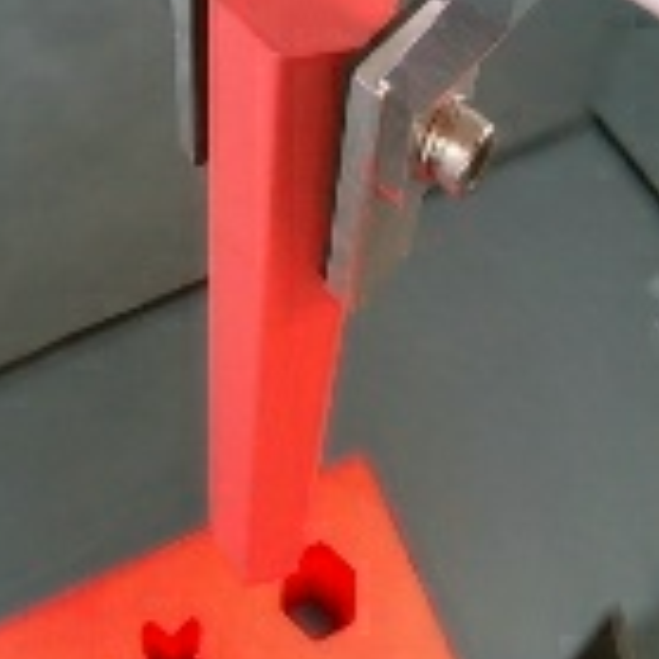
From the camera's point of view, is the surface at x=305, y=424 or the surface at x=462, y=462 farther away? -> the surface at x=462, y=462
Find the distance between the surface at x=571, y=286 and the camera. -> 51.3 cm
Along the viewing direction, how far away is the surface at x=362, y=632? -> 33.5 cm
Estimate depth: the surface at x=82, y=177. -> 43.4 cm
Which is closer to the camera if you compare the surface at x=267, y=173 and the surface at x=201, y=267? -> the surface at x=267, y=173
